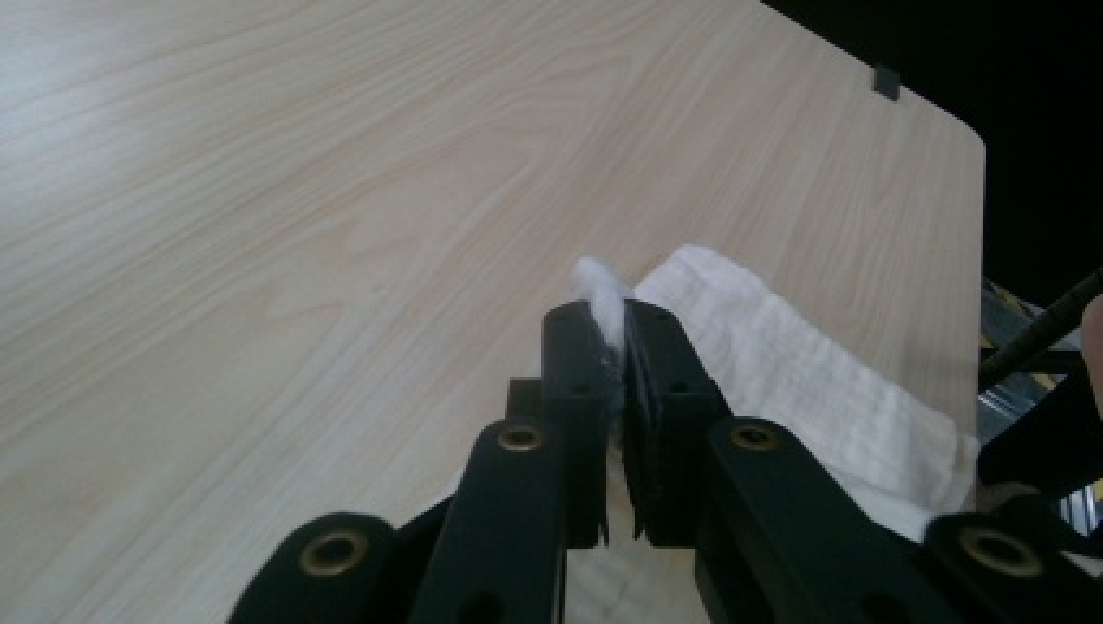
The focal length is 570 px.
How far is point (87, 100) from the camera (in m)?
0.20
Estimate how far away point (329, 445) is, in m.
0.16
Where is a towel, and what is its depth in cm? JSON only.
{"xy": [807, 378], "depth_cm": 23.3}
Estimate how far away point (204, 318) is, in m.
0.17
